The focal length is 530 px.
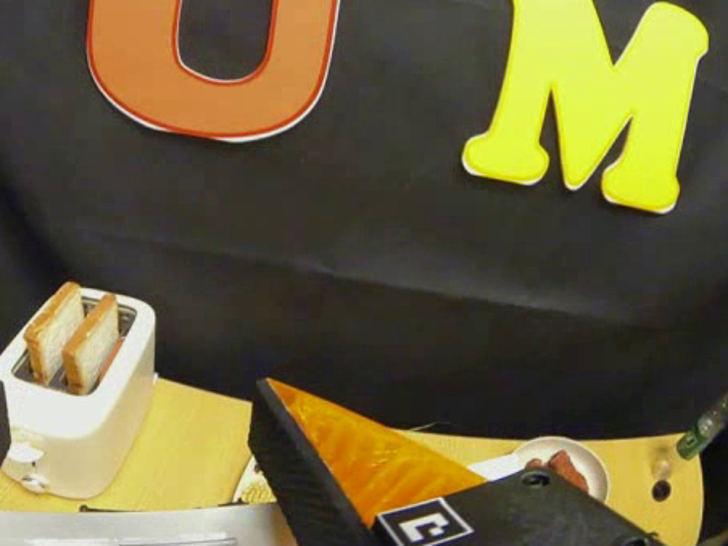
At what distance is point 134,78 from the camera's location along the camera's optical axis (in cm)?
45.7

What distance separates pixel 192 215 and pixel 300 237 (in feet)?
0.409

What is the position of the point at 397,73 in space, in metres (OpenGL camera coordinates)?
(0.047, 0.226, -0.499)

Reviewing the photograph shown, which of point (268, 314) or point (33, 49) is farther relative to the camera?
point (268, 314)

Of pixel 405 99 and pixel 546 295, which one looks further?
pixel 546 295

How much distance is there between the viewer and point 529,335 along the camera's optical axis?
68.5 cm

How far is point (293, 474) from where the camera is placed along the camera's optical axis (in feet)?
0.412

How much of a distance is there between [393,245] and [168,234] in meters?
0.260

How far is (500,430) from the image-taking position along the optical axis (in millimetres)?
791

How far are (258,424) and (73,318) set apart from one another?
13.01 inches

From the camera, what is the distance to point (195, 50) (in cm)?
45.5

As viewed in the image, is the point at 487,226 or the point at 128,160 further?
the point at 487,226

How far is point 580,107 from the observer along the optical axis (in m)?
0.537

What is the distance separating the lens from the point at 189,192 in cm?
52.7

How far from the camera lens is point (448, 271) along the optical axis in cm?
62.0

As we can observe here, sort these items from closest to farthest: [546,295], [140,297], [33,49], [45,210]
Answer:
[33,49] < [45,210] < [140,297] < [546,295]

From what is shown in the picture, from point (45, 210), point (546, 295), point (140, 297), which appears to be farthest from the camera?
point (546, 295)

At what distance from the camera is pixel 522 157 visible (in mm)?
562

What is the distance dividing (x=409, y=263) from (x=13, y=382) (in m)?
0.440

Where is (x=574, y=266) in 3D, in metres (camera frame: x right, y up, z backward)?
(0.282, -0.004, -0.640)

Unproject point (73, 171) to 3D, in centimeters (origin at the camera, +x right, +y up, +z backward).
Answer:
(-32.1, 12.6, -49.4)

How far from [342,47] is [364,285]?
304mm

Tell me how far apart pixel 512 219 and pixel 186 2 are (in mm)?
456
